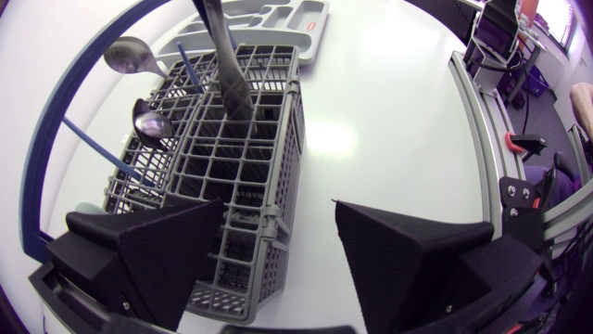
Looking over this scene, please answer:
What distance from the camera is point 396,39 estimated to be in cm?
37.2

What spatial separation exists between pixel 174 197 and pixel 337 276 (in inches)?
6.71

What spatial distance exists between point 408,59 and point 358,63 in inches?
4.35

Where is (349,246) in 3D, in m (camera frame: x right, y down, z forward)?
(0.028, 0.043, 0.086)

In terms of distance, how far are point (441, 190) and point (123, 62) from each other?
1.264 feet

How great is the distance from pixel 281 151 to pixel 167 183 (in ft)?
0.272

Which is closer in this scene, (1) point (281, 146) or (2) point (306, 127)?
(1) point (281, 146)

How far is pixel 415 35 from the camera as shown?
37.8 centimetres

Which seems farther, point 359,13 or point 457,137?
point 359,13

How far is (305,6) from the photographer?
0.451 meters

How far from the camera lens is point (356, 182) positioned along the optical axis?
232 mm

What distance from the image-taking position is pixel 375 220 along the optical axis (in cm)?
6.3

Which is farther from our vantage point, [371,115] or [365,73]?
[365,73]

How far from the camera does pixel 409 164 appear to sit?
232 millimetres

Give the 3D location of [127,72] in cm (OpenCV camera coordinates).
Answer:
(-16.8, -8.2, 16.1)

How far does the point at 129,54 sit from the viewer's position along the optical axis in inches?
5.77

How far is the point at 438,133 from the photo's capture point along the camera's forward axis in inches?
9.71

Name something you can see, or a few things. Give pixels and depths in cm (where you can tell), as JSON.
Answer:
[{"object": "grey organizer", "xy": [277, 19], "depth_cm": 42.9}, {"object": "thin metal utensil", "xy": [225, 69]}]
